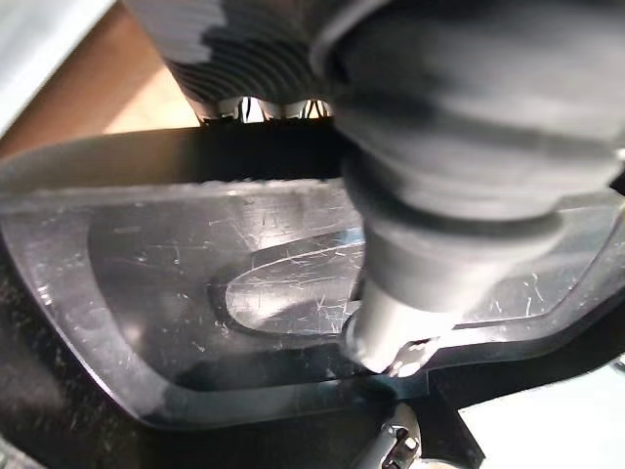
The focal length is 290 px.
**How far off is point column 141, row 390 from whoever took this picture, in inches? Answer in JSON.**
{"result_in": 5.6}

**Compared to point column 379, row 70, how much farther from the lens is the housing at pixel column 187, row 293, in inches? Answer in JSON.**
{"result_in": 2.5}

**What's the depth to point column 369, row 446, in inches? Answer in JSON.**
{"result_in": 6.1}

